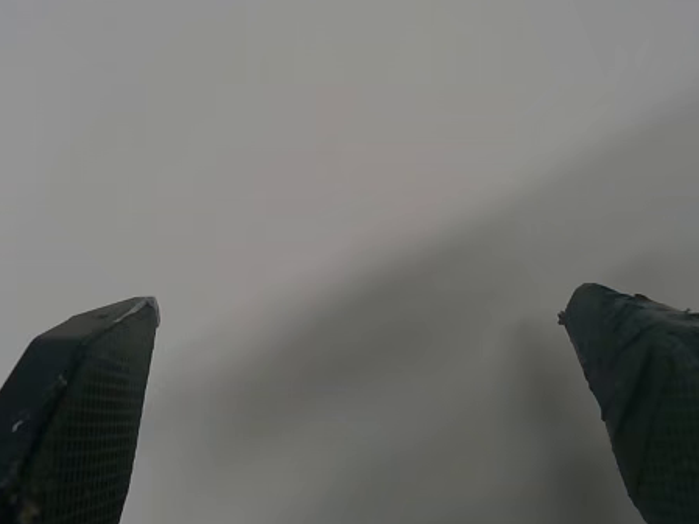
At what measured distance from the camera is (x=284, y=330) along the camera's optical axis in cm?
13.2

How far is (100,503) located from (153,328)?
0.102 feet

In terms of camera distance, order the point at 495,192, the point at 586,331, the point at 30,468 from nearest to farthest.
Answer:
the point at 30,468, the point at 586,331, the point at 495,192

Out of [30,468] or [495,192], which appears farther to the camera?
[495,192]

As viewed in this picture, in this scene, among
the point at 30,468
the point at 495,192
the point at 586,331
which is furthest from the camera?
the point at 495,192

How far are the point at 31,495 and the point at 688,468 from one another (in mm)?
71

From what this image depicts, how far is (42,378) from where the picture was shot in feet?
0.22

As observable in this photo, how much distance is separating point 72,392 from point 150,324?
1.23 inches

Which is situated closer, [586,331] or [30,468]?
[30,468]

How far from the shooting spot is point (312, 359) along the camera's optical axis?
12.8 cm

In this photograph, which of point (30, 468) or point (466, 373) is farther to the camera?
point (466, 373)

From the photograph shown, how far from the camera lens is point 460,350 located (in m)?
0.12

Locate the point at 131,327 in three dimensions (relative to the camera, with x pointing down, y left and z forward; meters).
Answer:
(0.010, 0.032, 0.089)

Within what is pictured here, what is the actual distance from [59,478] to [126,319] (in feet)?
0.09

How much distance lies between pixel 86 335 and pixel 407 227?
3.12 inches

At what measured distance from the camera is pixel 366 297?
133 millimetres

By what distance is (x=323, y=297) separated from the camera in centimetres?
13.5

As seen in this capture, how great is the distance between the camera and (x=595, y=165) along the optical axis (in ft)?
0.43

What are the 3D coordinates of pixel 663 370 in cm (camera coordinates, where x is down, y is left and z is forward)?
(1.3, -3.8, 7.6)

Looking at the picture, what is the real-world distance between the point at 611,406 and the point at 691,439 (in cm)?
1.8

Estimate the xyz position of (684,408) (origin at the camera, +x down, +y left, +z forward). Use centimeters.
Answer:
(1.7, -3.9, 7.3)

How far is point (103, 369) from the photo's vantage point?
7.6 cm

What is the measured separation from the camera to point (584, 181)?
0.427 feet
